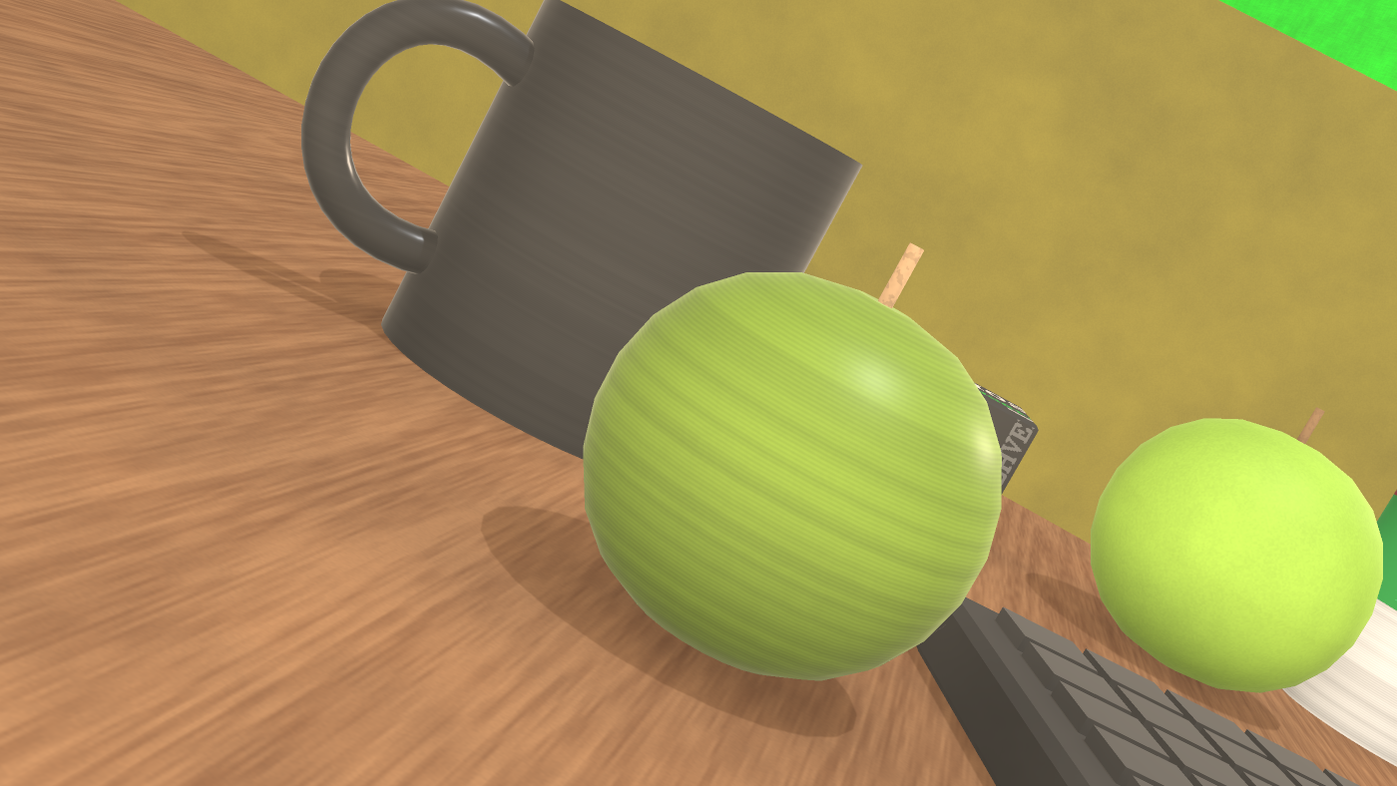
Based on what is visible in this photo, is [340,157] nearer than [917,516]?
No

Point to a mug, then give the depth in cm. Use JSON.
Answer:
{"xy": [565, 202], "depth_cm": 33.7}

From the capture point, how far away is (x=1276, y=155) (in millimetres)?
865

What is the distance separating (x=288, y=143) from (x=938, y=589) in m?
0.37

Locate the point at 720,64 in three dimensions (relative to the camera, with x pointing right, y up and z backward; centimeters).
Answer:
(1.2, 17.5, -91.0)

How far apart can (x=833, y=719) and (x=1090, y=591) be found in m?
0.28

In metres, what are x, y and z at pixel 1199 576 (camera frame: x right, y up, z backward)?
(0.127, -0.047, -0.434)

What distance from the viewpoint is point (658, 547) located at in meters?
0.24

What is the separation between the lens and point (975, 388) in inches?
10.19

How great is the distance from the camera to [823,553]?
23.6cm

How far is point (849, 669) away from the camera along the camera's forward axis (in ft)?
0.83

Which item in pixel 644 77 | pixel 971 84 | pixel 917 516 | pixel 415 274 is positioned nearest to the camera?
pixel 917 516

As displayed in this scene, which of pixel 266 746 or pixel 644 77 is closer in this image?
pixel 266 746

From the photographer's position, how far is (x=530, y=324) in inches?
13.39

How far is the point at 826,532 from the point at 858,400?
0.062ft

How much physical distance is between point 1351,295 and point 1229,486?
47.5cm

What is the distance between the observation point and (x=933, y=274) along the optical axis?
0.90m

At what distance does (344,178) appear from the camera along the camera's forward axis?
34.4 cm
